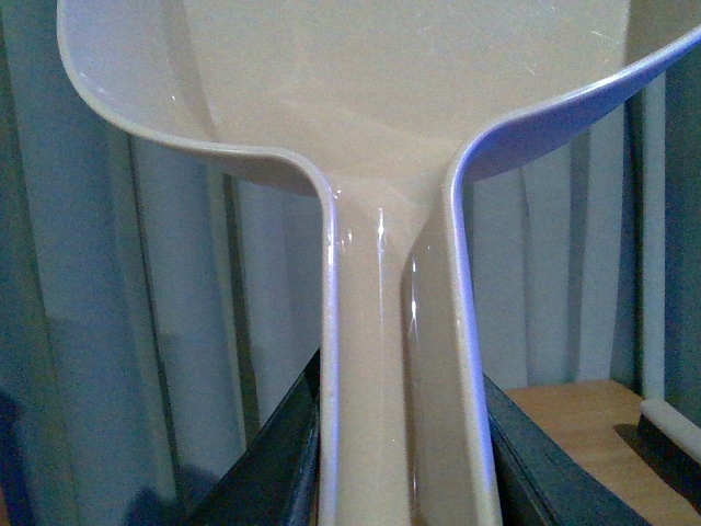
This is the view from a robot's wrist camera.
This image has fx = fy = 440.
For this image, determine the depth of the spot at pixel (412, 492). 3.3 inches.
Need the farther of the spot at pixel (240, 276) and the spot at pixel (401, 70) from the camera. The spot at pixel (240, 276).
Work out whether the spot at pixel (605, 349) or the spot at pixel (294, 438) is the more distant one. The spot at pixel (605, 349).
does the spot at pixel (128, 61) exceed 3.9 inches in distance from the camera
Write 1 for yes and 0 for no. 1
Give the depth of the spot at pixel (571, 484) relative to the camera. 2.5 inches.
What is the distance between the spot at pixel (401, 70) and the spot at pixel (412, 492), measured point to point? 6.0 inches.
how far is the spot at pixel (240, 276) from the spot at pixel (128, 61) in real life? 21.5 inches.
